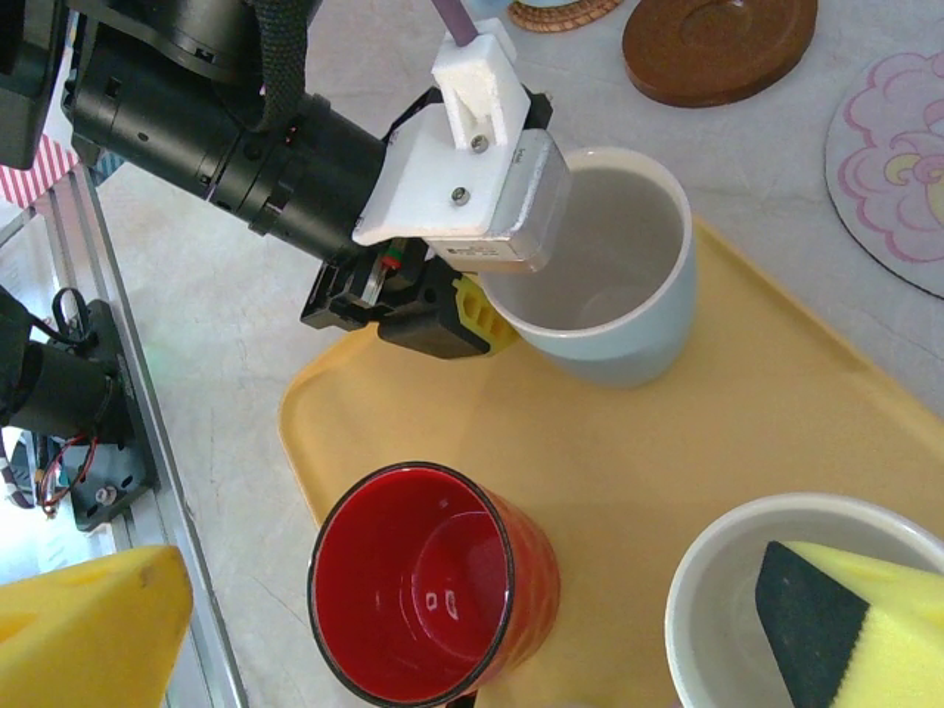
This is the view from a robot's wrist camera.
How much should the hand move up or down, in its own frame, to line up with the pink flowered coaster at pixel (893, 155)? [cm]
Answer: Up 3.5 centimeters
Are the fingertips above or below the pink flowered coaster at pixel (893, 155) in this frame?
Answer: Below
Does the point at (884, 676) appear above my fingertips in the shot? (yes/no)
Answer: No
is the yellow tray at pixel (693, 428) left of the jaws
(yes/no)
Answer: No
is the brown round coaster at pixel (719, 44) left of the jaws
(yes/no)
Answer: No
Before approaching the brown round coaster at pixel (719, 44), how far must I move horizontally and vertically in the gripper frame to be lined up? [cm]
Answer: Right 15.0 centimeters and up 8.8 centimeters
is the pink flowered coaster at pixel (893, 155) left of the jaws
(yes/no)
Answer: No
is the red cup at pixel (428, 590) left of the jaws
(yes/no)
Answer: Yes
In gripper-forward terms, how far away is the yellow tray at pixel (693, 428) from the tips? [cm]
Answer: Around 16.8 centimeters
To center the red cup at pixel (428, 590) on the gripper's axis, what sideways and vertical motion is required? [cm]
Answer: Left 2.1 centimeters and down 16.4 centimeters
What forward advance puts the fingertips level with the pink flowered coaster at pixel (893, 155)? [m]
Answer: Around 0.237 meters
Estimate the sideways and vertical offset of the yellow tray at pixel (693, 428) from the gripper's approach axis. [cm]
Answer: Right 10.8 centimeters and down 8.2 centimeters
